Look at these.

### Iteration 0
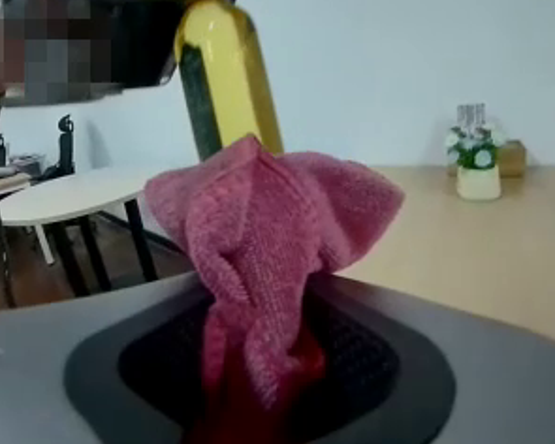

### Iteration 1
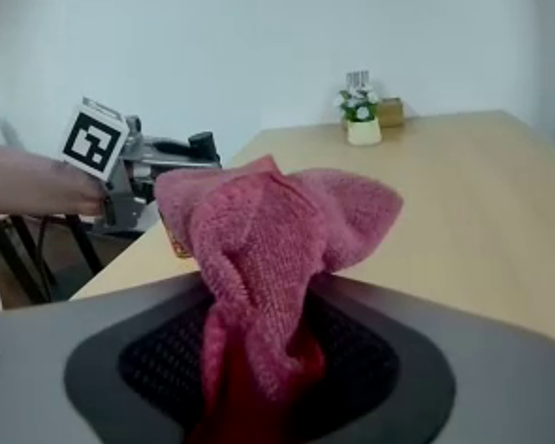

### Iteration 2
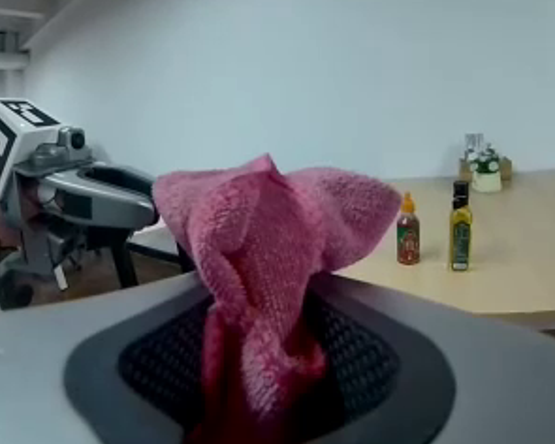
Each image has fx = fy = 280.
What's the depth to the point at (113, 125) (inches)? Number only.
88
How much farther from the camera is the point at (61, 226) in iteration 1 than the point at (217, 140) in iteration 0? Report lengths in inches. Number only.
90
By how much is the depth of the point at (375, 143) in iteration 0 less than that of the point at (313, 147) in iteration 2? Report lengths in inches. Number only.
21
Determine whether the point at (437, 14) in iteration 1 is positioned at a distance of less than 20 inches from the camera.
no
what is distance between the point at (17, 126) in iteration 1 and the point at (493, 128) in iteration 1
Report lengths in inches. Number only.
126
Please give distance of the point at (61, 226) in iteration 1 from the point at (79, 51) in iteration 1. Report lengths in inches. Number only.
73
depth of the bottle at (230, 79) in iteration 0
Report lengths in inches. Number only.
6
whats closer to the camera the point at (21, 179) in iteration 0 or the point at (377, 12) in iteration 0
point at (377, 12) in iteration 0
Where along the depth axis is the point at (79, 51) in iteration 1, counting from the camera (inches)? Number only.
49
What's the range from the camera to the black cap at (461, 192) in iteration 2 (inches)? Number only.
22
